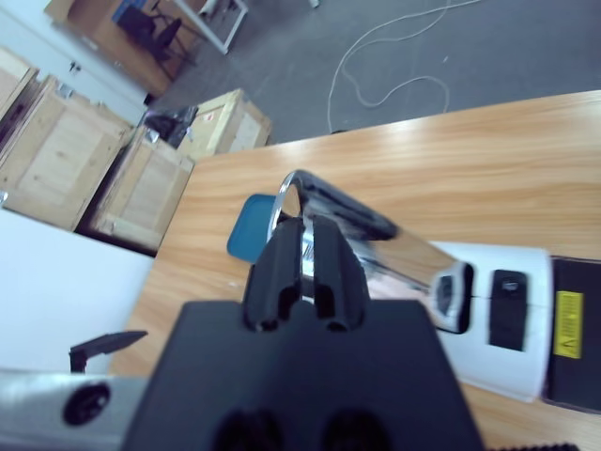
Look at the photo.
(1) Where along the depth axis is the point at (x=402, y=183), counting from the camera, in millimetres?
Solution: 495 millimetres
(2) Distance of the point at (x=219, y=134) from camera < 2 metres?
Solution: yep
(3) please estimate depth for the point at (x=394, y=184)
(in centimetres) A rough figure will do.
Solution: 50 centimetres
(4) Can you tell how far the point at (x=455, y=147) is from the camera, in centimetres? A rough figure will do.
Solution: 46 centimetres
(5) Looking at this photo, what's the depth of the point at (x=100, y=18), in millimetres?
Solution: 2864 millimetres
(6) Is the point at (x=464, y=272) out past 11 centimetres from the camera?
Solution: yep
